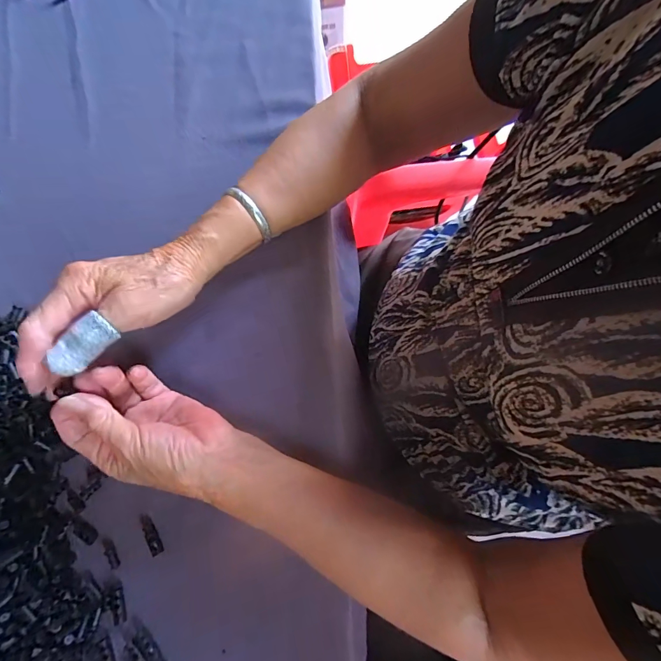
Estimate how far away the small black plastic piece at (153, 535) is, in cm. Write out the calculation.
Endpoints: (142, 514), (158, 554)
True span ≈ 3.6 cm
Span in the image = √((158 − 142)² + (554 − 514)²) = 43 px
Focal length ≈ 380 px
Depth = focal length × true span ÷ span in the image = 380 × 3.6 ÷ 43 = 31.8 cm
